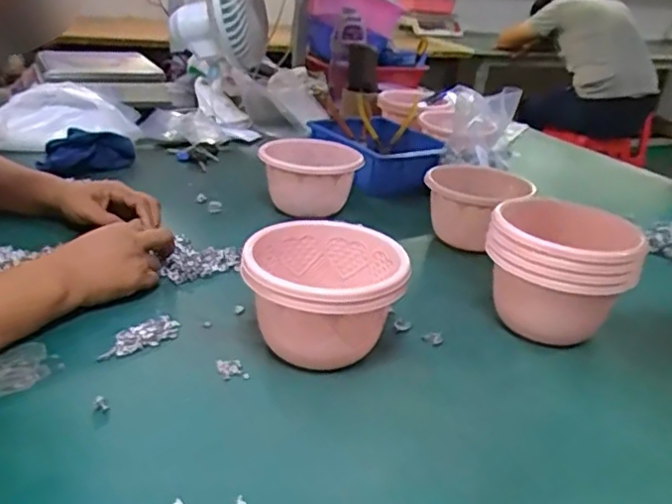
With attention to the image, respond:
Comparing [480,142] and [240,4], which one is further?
[240,4]

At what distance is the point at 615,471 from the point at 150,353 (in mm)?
407

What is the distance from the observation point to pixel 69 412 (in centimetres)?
49.1

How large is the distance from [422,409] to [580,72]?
2.33 meters

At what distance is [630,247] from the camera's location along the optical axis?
612 mm

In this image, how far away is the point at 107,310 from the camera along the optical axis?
2.058 ft

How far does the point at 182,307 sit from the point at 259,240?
4.66 inches

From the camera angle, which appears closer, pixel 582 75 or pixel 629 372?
pixel 629 372

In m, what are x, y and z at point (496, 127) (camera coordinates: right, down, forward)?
(0.289, -0.225, 1.132)

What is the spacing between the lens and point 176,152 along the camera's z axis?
42.82 inches

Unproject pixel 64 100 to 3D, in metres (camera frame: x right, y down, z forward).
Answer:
(-0.441, -0.246, 1.020)

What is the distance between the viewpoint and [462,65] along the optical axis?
2.65m

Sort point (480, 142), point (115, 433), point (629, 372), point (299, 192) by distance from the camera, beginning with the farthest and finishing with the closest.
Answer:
point (480, 142)
point (299, 192)
point (629, 372)
point (115, 433)

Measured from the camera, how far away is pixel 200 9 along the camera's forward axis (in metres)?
1.24

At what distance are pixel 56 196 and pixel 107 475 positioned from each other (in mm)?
436

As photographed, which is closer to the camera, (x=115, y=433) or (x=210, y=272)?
(x=115, y=433)

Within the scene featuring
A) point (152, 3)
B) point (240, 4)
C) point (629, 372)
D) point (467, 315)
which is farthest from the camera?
point (152, 3)

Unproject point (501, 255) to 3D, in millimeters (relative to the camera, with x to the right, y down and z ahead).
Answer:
(166, 3, 629)

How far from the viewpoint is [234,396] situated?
0.54m

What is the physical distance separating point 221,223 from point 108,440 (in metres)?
0.48

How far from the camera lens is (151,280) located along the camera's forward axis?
2.212 ft

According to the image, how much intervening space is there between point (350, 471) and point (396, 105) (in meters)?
0.96

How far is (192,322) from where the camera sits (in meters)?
0.63
